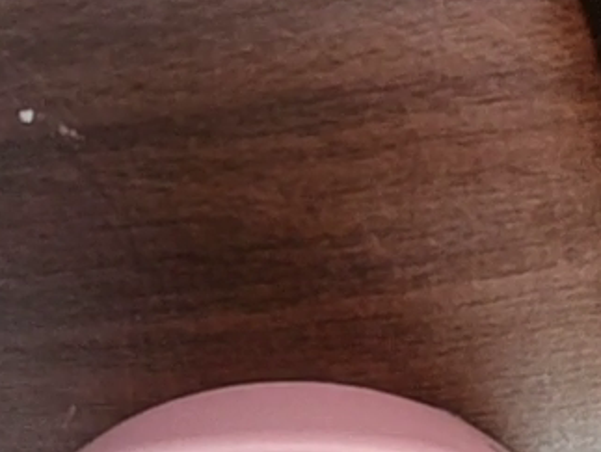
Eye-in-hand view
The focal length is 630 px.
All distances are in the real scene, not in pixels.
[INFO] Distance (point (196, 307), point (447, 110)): 6 centimetres.
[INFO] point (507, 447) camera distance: 11 centimetres.
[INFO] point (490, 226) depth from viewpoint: 11 centimetres.
